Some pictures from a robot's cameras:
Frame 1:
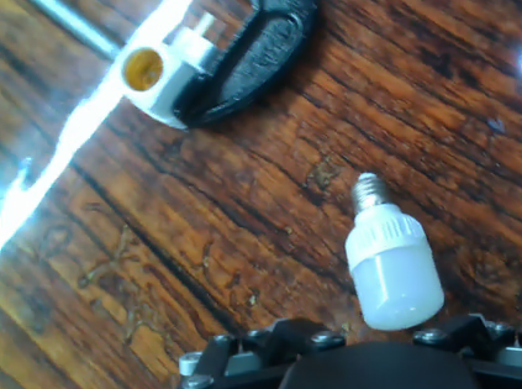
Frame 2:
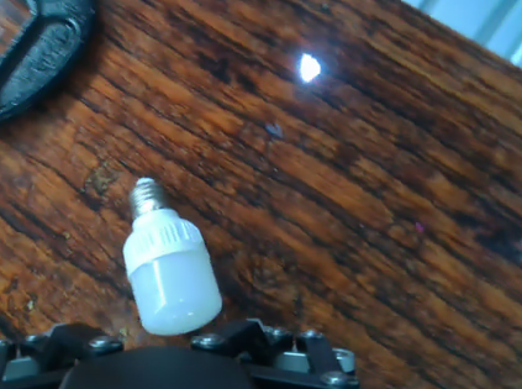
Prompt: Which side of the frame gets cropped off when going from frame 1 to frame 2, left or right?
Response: left

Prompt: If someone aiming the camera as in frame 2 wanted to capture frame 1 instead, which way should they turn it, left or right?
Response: left

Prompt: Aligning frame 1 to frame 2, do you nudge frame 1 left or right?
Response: left

